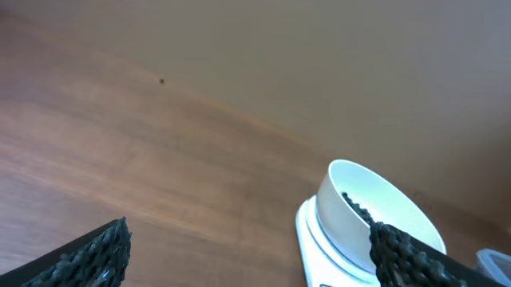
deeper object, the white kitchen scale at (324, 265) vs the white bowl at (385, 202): The white bowl
